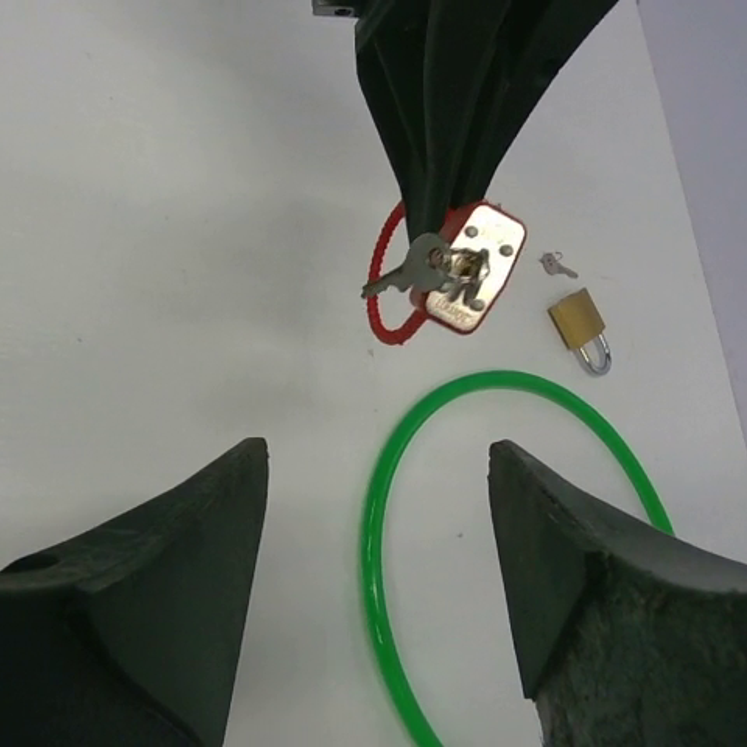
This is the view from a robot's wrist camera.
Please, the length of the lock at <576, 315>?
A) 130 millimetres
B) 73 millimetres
B)

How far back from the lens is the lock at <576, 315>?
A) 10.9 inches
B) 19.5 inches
B)

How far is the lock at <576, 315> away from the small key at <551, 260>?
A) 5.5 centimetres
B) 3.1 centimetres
A)

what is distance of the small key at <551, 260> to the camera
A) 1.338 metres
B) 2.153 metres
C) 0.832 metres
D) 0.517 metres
D)

